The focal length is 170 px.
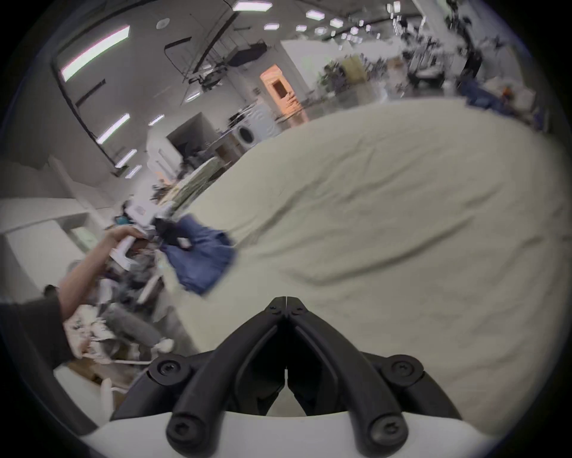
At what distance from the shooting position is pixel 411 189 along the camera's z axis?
241 mm

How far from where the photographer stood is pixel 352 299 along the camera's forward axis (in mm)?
189

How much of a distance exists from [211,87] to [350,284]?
28.277 ft

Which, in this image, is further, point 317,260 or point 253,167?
point 253,167

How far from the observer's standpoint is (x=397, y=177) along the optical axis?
276mm

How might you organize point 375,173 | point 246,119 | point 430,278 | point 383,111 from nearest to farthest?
1. point 430,278
2. point 375,173
3. point 383,111
4. point 246,119

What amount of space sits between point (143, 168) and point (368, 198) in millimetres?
7811

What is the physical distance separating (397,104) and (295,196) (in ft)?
2.372

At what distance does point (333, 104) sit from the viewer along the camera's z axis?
3745mm

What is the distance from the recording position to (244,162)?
1100 millimetres

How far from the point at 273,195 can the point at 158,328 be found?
1.577 m

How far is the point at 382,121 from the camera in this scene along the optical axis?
0.477m

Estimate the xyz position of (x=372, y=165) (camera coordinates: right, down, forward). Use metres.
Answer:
(0.198, -0.146, 0.340)

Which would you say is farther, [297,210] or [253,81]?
[253,81]

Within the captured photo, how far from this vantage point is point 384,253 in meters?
0.205

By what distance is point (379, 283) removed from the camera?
0.601 feet

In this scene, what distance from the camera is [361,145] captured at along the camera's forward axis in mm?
427

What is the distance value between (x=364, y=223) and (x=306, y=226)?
0.112 meters

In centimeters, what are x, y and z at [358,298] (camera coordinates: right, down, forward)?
(8.9, 8.6, 18.6)

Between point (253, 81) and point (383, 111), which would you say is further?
point (253, 81)

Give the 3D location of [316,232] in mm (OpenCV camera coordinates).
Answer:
(54, 5, 300)

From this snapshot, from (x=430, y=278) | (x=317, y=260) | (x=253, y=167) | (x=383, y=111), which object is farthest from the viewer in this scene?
(x=253, y=167)

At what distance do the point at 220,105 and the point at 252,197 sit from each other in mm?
7762
